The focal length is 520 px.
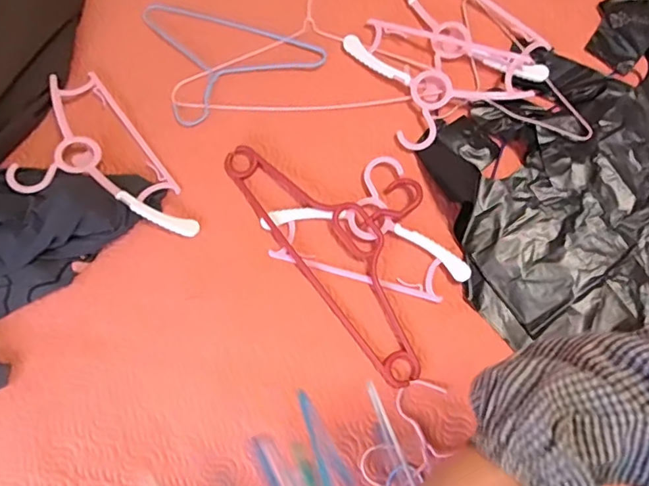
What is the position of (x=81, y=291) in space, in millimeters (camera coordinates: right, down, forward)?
(-320, 64, 696)

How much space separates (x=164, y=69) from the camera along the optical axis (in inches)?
30.39

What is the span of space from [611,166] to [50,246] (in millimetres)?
758

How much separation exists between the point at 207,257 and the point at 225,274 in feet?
0.11

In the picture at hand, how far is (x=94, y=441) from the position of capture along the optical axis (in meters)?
0.66

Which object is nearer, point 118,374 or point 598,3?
point 118,374

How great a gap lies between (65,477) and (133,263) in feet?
0.89

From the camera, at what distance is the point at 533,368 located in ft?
1.00

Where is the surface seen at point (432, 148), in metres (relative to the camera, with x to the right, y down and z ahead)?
(0.152, -0.132, 0.718)

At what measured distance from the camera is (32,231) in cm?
66.7

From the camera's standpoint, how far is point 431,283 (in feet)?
2.21

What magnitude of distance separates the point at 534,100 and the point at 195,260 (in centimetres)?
53.6

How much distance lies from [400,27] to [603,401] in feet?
2.07

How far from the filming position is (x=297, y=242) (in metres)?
0.70

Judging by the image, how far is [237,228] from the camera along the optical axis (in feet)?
2.32

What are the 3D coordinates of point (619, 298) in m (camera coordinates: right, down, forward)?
(0.387, 0.073, 0.662)

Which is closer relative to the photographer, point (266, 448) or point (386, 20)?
point (266, 448)

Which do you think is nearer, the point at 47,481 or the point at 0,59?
the point at 47,481

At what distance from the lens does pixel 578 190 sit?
70.0 centimetres

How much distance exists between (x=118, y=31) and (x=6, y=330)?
0.46 m

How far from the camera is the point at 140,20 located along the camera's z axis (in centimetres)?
80.1
